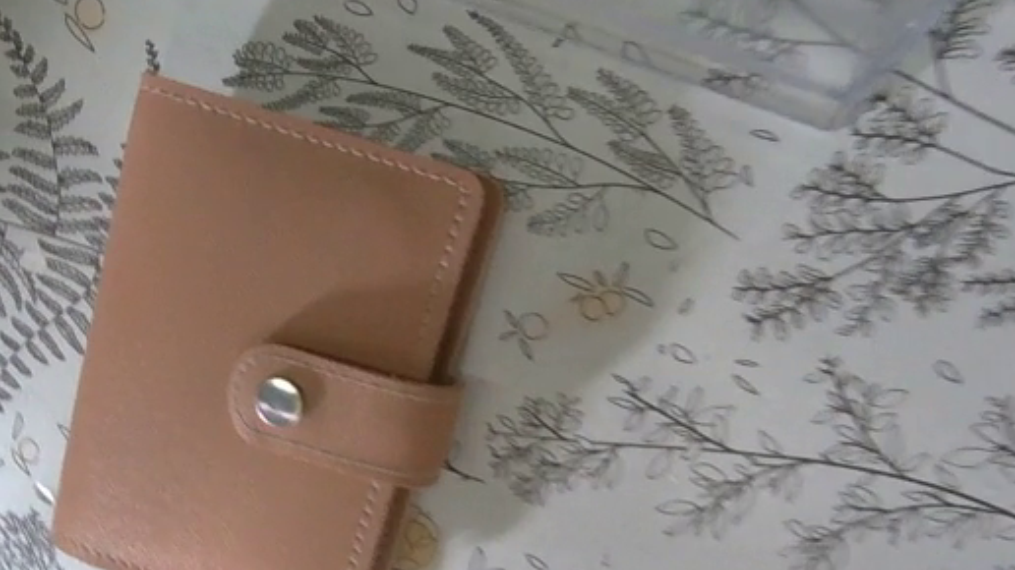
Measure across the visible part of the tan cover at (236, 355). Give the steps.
Real size ≈ 7.7 cm
Opposite edges: (93, 326), (457, 402)
Size in the image = √((457 - 93)² + (402 - 326)²) = 372 px
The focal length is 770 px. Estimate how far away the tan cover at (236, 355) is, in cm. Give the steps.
Distance = focal length × real size / size in the image = 770 × 7.7 / 372 = 15.9 cm
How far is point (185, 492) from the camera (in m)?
0.163
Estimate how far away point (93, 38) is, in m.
0.170
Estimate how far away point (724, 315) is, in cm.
15.5
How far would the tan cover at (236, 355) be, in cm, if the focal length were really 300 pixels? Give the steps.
Distance = focal length × real size / size in the image = 300 × 7.7 / 372 = 6.2 cm
